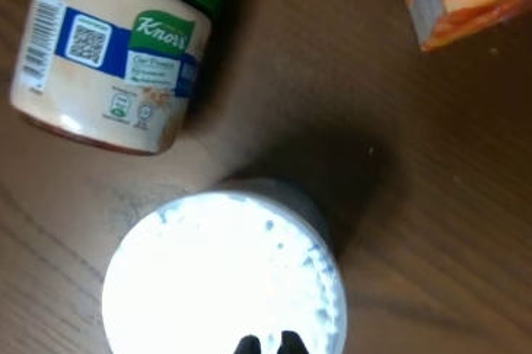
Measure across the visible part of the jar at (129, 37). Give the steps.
Actual size ~ 6.2 cm
Edges: (29, 12), (201, 55)
Apparent size = sqrt((201 - 29)**2 + (55 - 12)**2) = 177 px
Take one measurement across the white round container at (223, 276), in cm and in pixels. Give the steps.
Actual size ~ 7.3 cm
Edges: (102, 298), (345, 311)
Apparent size = sqrt((345 - 102)**2 + (311 - 298)**2) = 243 px
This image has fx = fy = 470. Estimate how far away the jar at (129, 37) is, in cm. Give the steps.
Distance = focal length * actual size / apparent size = 470 * 6.2 / 177 = 16.5 cm
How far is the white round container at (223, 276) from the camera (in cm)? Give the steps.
Distance = focal length * actual size / apparent size = 470 * 7.3 / 243 = 14.1 cm
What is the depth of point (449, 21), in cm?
16.6
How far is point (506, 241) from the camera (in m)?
0.218
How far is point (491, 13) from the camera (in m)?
0.171
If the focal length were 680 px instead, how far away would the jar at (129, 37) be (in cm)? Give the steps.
Distance = focal length * actual size / apparent size = 680 * 6.2 / 177 = 23.8 cm
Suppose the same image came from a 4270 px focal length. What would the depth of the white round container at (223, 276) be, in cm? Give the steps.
Distance = focal length * actual size / apparent size = 4270 * 7.3 / 243 = 128.3 cm
